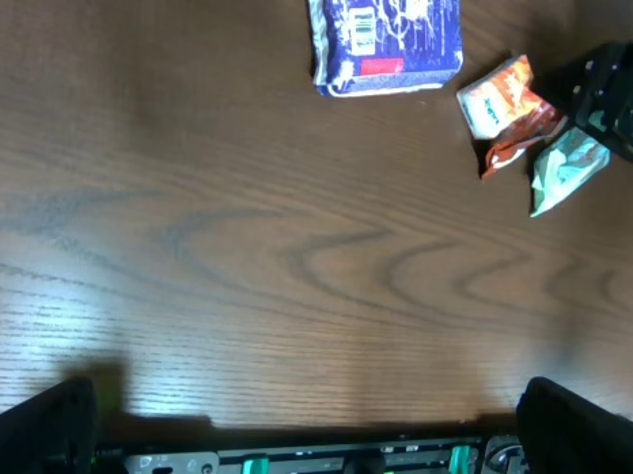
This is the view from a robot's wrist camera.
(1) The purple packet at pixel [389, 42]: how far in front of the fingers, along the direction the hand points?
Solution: roughly 31.2 cm
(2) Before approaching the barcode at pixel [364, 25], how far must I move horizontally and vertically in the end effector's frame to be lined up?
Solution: 4.6 cm right and 7.6 cm up
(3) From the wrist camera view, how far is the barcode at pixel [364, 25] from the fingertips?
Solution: roughly 32.0 cm
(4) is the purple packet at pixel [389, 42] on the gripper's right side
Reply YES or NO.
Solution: YES
